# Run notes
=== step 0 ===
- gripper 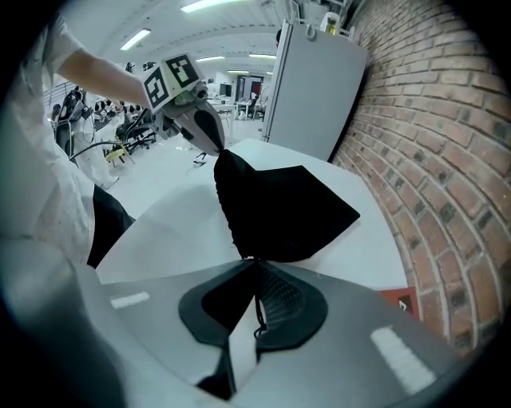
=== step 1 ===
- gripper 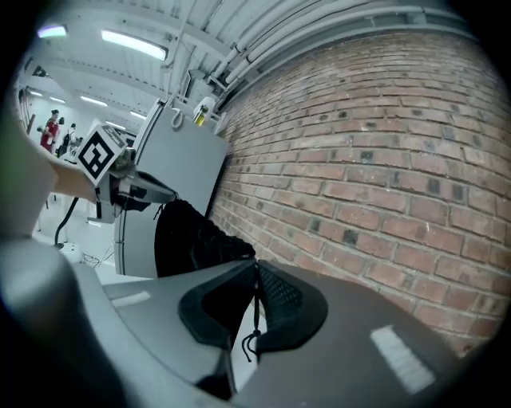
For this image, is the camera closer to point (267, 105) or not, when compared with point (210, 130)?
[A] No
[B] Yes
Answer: B
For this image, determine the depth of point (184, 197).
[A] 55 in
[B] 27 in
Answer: B
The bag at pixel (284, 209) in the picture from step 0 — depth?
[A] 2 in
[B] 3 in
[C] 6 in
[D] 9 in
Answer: D
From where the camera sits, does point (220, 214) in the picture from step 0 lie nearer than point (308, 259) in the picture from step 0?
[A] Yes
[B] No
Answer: B
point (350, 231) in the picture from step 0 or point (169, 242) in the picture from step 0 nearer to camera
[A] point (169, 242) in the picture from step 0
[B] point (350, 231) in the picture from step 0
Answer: A
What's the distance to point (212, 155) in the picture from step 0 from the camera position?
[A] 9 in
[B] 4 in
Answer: A
